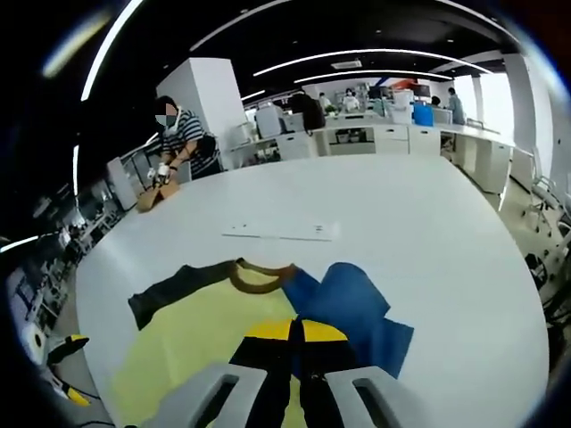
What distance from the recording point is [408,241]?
0.312 meters

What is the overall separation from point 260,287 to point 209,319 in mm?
103

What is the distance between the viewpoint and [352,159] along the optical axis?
0.735m

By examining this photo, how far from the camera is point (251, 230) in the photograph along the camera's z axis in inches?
18.35

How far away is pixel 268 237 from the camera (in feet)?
1.398

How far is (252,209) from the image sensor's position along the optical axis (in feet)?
1.832

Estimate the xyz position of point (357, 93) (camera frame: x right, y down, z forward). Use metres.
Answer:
(1.868, -4.042, 4.192)

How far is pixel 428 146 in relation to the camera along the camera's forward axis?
152.9cm

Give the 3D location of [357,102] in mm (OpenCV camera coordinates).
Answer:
(1849, -3719, 4308)

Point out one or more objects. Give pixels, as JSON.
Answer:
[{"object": "blue sleeve", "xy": [351, 308]}]

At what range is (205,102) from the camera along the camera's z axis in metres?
2.105

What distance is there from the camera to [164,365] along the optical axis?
0.631 feet

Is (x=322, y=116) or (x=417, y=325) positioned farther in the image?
(x=322, y=116)

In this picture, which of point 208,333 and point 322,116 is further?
point 322,116

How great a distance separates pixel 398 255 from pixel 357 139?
4.726 m

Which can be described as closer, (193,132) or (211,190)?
(211,190)

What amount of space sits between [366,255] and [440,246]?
0.500 ft

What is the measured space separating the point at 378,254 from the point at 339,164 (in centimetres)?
51.0
